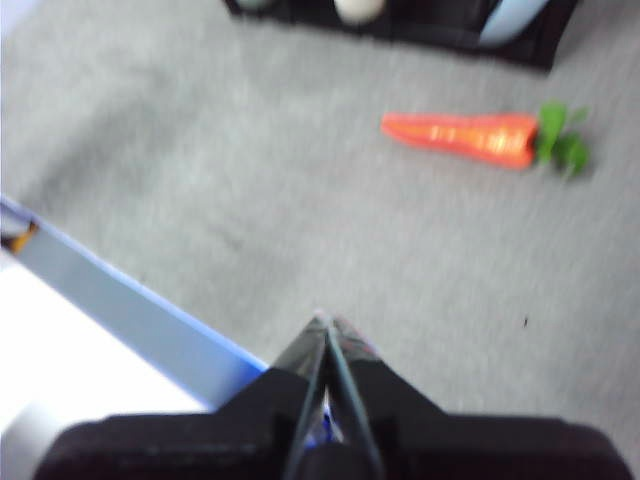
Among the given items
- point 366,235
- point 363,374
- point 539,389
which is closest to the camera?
point 363,374

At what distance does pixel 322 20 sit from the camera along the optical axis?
517 millimetres

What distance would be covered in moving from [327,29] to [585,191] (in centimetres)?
33.3

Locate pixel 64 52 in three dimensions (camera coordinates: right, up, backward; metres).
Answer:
(-0.386, 0.273, -0.662)

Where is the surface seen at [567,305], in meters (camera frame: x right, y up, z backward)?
(0.176, -0.049, -0.333)

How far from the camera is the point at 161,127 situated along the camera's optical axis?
0.53 m

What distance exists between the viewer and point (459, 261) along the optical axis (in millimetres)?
370

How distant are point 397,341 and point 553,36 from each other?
29.4cm

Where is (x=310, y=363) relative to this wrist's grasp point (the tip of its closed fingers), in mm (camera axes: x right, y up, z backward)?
(-4, -2, 34)

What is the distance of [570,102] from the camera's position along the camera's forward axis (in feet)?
1.32

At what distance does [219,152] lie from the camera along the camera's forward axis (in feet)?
1.61

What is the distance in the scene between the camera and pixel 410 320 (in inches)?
14.18

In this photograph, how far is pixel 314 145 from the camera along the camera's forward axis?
460mm

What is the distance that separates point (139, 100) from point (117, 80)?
6.2 cm

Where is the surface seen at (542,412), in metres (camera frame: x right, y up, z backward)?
(0.146, -0.119, -0.310)

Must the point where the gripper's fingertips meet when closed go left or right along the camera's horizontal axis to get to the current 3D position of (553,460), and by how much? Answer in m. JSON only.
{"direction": "right", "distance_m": 0.027}

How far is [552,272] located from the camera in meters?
0.35

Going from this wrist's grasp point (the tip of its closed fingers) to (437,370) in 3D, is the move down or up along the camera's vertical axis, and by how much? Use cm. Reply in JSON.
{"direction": "down", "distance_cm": 7.3}

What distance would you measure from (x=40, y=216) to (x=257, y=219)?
0.28m

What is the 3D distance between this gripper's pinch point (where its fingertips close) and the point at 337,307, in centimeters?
25.0

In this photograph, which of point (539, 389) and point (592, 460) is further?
point (539, 389)

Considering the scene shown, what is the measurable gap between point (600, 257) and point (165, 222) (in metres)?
0.40

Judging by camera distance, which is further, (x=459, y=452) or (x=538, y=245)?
(x=538, y=245)

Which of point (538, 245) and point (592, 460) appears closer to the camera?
point (592, 460)

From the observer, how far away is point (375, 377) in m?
0.09

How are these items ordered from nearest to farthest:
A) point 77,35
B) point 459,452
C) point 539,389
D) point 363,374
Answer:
point 459,452, point 363,374, point 539,389, point 77,35

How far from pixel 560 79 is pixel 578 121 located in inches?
1.96
